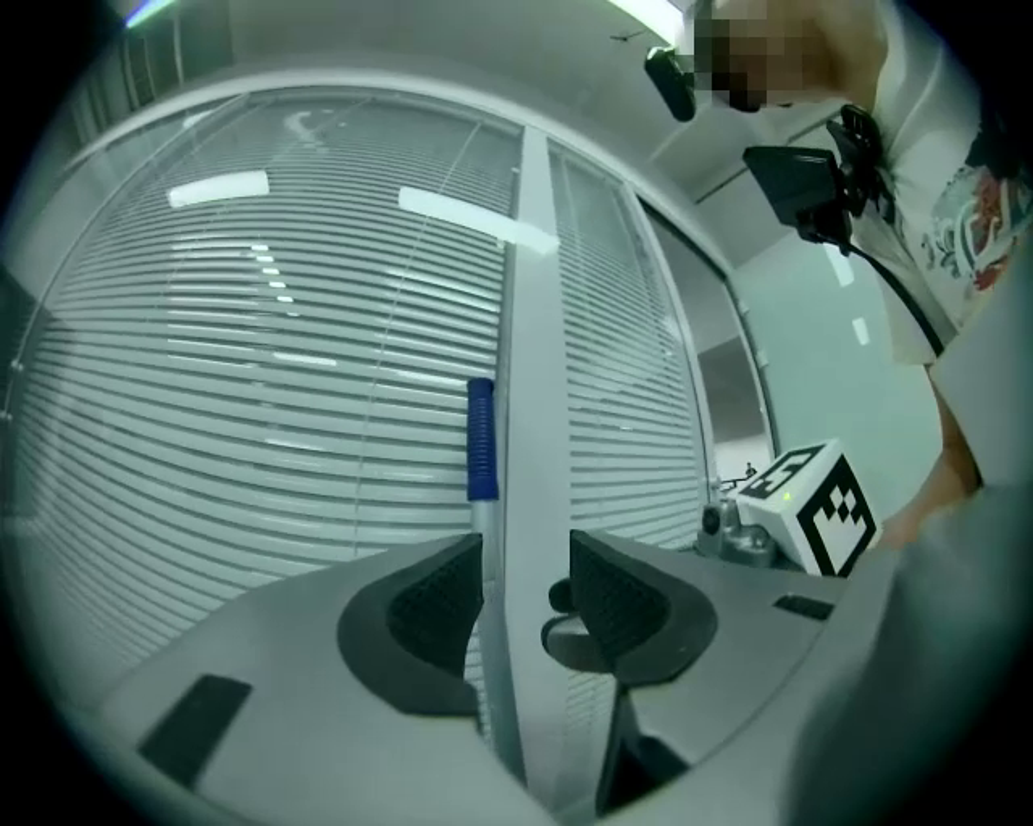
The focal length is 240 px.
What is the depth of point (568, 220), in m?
0.520
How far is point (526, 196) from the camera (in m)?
0.470
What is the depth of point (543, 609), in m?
0.263
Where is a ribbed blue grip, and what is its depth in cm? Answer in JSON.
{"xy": [481, 479], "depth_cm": 22.8}
